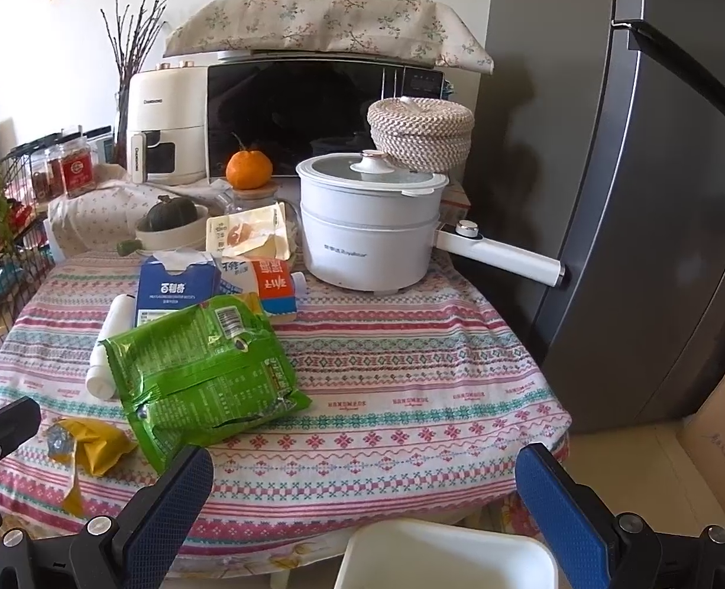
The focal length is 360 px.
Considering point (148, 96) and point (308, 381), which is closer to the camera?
point (308, 381)

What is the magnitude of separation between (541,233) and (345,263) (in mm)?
347

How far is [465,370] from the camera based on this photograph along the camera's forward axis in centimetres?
42.7

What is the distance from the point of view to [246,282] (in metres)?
0.444

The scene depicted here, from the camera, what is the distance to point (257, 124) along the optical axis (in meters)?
0.622

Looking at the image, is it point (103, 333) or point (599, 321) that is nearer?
point (103, 333)

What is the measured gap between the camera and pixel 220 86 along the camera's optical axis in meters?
0.568

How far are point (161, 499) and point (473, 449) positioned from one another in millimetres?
317

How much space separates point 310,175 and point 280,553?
0.461 m

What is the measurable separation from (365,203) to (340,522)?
0.375 meters

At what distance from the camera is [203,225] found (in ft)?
1.992

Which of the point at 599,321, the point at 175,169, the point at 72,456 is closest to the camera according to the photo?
the point at 72,456

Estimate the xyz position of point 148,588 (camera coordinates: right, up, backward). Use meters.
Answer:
(-0.052, -0.067, -0.053)

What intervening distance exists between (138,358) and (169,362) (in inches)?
1.31

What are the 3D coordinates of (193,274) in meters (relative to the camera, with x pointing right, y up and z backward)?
(-0.177, 0.025, -0.355)

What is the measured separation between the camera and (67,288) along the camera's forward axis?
516mm

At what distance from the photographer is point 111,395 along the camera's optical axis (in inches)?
13.12

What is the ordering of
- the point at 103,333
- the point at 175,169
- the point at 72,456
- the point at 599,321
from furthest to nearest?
the point at 175,169
the point at 599,321
the point at 103,333
the point at 72,456

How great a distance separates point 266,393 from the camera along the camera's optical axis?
13.14 inches

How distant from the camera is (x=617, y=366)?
56.7cm

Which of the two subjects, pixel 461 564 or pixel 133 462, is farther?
pixel 461 564

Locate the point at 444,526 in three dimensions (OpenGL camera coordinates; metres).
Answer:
(0.083, -0.228, -0.304)

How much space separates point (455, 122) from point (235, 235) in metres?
0.386
